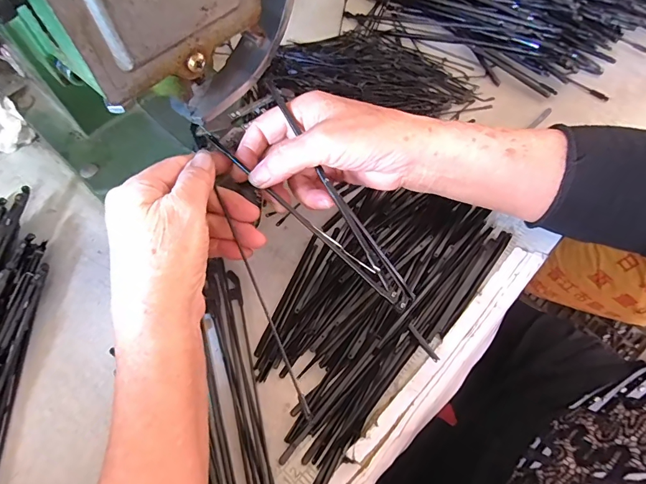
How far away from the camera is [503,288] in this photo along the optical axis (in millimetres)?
293

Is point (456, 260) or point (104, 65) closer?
point (104, 65)

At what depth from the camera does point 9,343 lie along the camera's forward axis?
0.883 feet

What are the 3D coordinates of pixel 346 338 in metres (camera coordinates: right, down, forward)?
(0.016, 0.066, 0.271)

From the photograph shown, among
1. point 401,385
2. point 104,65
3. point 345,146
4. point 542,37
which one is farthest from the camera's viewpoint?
point 542,37

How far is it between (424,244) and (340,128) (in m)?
0.112

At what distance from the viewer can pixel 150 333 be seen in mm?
185

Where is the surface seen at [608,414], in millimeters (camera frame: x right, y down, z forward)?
(174, 105, 243)

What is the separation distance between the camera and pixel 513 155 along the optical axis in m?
0.259

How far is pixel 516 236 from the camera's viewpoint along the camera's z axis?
311 mm

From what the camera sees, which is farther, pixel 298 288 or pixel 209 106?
pixel 298 288

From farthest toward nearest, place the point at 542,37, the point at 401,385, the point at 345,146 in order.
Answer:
the point at 542,37 > the point at 401,385 > the point at 345,146

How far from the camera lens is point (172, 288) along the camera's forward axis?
0.636ft

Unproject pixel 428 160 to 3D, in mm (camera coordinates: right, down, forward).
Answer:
(67, -52, 254)

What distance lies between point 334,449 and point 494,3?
0.432 m

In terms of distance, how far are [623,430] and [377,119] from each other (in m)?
0.227

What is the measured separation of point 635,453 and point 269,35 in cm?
31.5

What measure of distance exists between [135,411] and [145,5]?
6.73 inches

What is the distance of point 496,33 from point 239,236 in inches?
13.02

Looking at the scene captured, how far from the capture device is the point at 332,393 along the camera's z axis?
0.851ft

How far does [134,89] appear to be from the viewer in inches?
7.02

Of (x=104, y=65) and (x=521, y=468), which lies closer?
(x=104, y=65)

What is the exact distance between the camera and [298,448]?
248 millimetres
